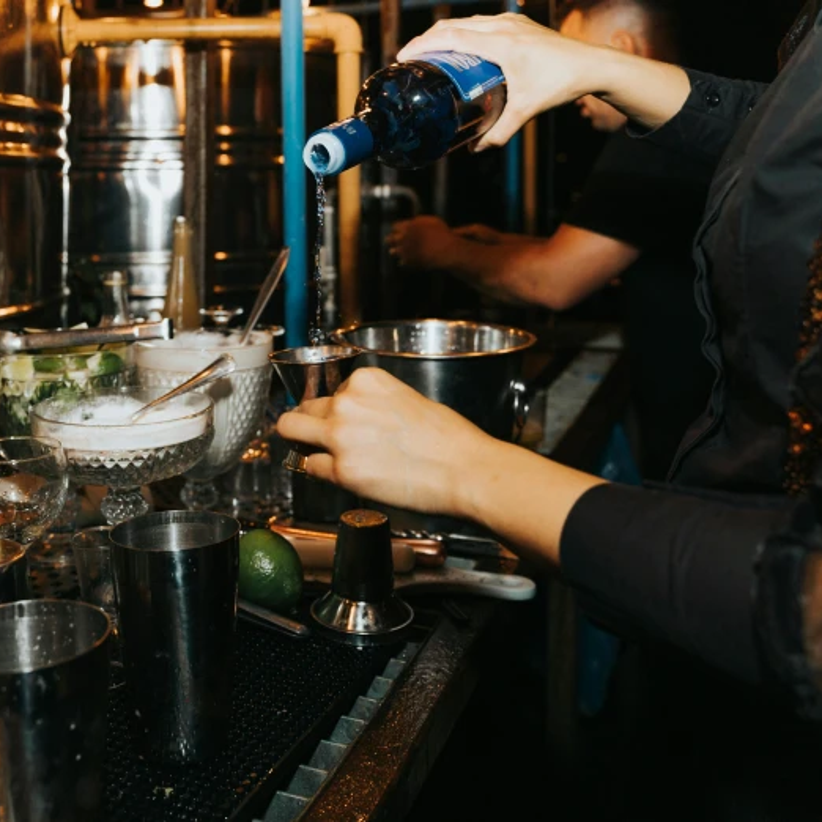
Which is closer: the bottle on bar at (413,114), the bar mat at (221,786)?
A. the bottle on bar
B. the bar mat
B
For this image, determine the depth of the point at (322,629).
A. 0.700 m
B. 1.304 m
B
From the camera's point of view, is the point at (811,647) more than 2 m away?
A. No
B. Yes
A
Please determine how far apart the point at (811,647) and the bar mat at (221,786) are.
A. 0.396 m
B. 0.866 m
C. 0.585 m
A
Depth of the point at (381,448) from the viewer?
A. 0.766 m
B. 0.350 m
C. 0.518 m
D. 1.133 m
D
